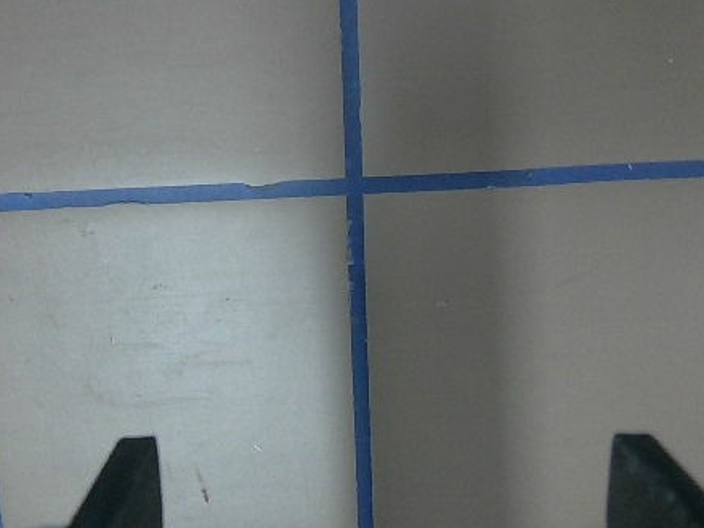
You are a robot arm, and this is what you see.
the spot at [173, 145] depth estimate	42.3 centimetres
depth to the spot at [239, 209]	43.0 centimetres
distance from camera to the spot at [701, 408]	46.1 centimetres
